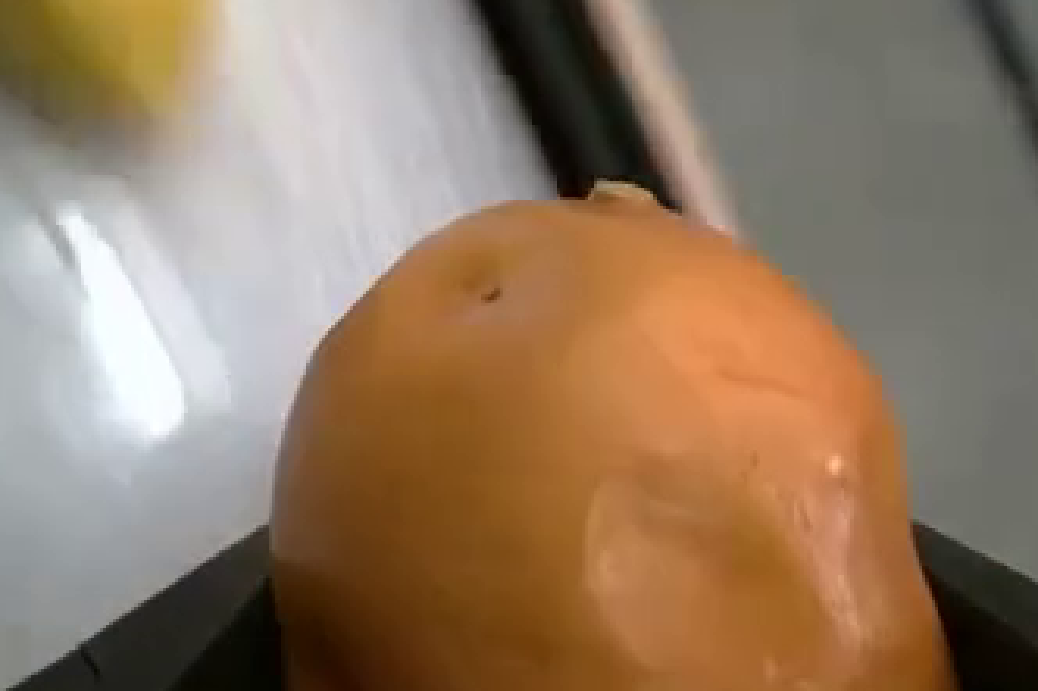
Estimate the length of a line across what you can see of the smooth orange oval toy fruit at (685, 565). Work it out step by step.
Physical size ≈ 5.1 cm
Opposite edges: (273, 565), (920, 565)
Size in pixels = 920 - 273 = 647 px
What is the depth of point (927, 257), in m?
1.360
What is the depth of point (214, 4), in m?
0.213
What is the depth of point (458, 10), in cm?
23.3
